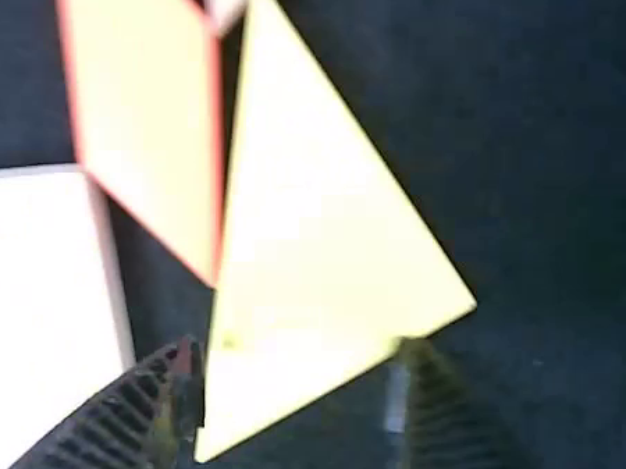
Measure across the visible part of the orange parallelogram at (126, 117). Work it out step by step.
Real size ≈ 2.9 cm
Edge pixels: (73, 125), (222, 105)
Size in pixels = √((222 - 73)² + (125 - 105)²) = 150 px
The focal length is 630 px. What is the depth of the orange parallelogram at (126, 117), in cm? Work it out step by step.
Depth = focal length · real size / size in pixels = 630 · 2.9 / 150 = 12.2 cm
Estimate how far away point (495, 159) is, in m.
0.12
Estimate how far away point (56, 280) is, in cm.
12.9
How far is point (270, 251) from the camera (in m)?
0.12
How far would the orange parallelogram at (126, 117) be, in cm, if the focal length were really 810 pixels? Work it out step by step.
Depth = focal length · real size / size in pixels = 810 · 2.9 / 150 = 15.7 cm
